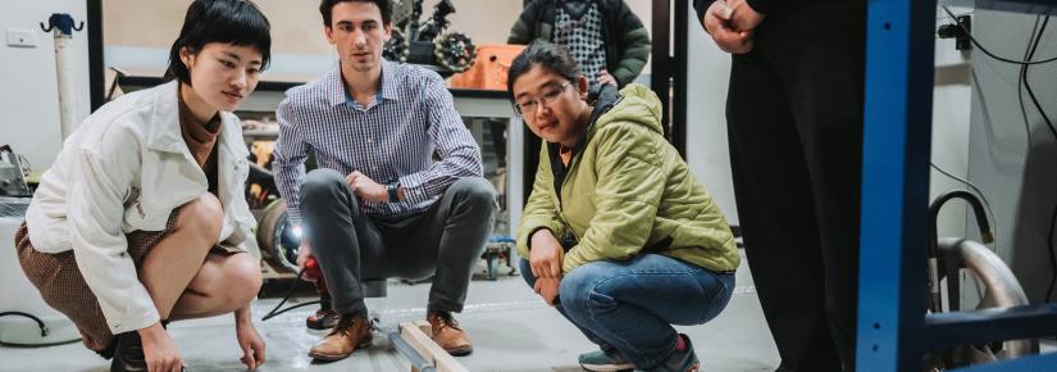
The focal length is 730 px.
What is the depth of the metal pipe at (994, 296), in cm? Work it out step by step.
Opposite edges: (959, 237), (979, 364)
Real span ≈ 21.7 cm
Apparent span = √((979 - 959)² + (364 - 237)²) = 129 px
Distance = focal length · real span / apparent span = 730 · 21.7 / 129 = 122.8 cm
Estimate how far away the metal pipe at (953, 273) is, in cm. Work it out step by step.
Opposite edges: (954, 190), (957, 310)
Real span ≈ 24.0 cm
Apparent span = √((957 - 954)² + (310 - 190)²) = 120 px
Distance = focal length · real span / apparent span = 730 · 24.0 / 120 = 146.0 cm
